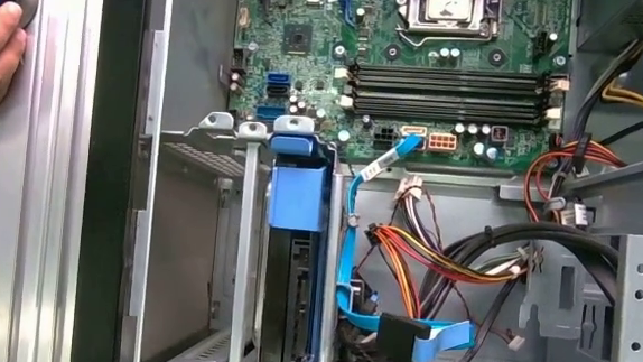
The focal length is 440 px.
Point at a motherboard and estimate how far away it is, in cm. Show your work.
Pixel: (445, 49)
Edge pixels: (233, 52), (565, 65)
Size in the image = sqrt((565 - 233)**2 + (65 - 52)**2) = 332 px
True size ~ 24.4 cm
Distance from the camera = focal length * true size / size in the image = 440 * 24.4 / 332 = 32.3 cm
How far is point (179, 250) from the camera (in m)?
0.280
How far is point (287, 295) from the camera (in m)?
0.195
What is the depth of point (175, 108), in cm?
26.3
